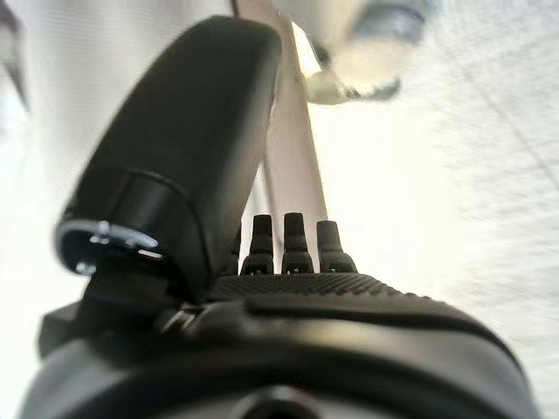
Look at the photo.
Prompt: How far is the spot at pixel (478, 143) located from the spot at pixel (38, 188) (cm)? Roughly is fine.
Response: 70 cm

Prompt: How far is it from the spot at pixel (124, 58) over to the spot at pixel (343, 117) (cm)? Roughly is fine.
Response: 44 cm

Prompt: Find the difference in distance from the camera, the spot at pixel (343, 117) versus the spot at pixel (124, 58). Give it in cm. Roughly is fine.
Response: 29 cm

